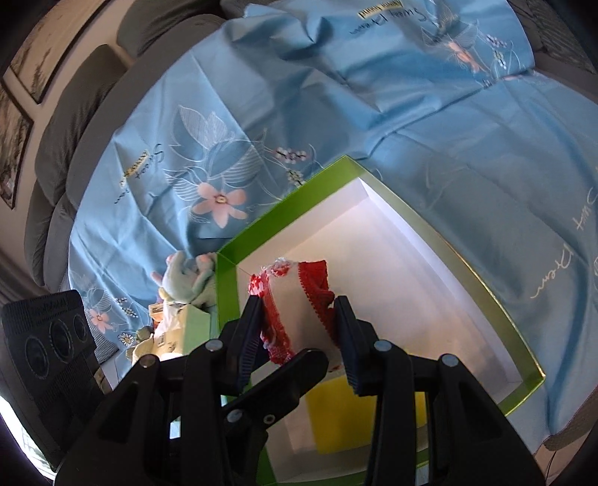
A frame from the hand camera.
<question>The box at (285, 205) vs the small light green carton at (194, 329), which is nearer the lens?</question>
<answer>The box</answer>
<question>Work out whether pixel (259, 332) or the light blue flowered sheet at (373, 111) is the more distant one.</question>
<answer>The light blue flowered sheet at (373, 111)</answer>
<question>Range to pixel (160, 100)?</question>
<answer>11 inches</answer>
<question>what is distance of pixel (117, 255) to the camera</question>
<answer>16 inches</answer>
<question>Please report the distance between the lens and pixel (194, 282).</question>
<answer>13 inches</answer>
